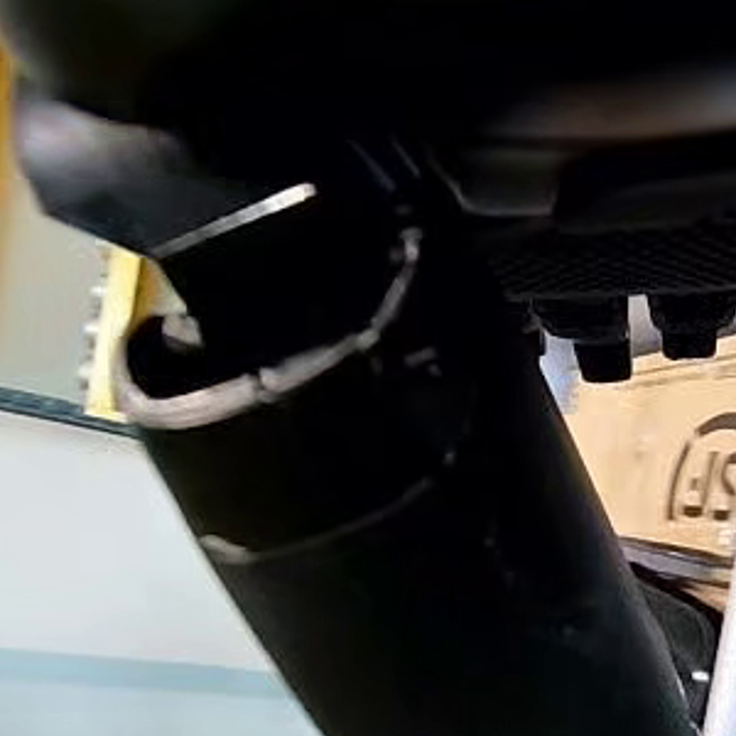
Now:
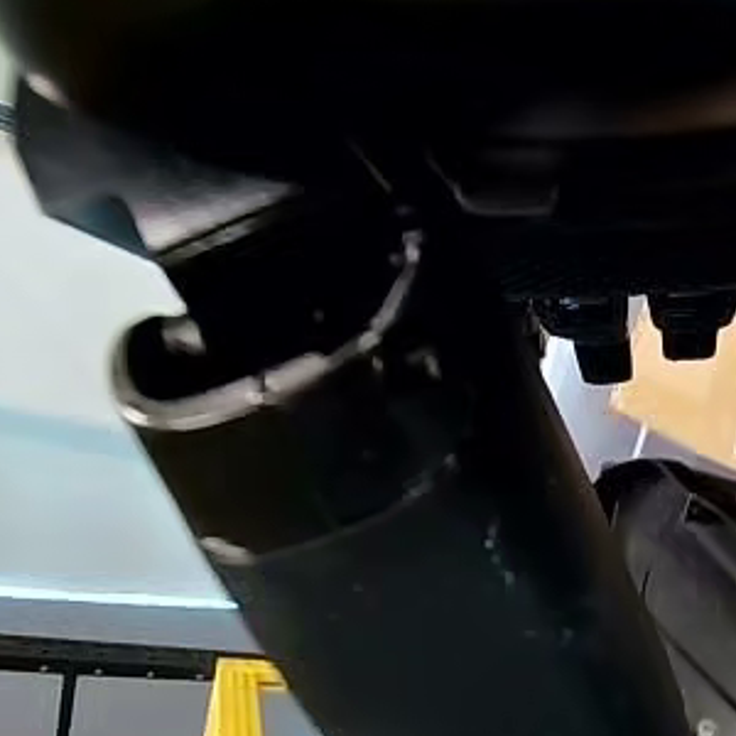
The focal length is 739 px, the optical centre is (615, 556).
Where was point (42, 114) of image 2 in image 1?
on the gripper
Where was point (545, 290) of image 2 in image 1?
on the gripper
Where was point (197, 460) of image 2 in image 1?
on the gripper
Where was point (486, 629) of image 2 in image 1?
on the gripper
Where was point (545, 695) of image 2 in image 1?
on the gripper
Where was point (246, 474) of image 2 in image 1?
on the gripper
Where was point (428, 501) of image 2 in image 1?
on the gripper
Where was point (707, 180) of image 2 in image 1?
on the gripper
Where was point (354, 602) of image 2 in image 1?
on the gripper
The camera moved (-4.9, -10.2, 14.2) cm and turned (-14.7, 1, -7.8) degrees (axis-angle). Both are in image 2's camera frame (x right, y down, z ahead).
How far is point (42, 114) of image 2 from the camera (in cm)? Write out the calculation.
Match in image 1: it moves with the camera, so can't triangulate
Estimated depth ≈ 4.6 cm
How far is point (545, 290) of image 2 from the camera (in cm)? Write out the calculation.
Match in image 1: it moves with the camera, so can't triangulate
Estimated depth ≈ 6.8 cm
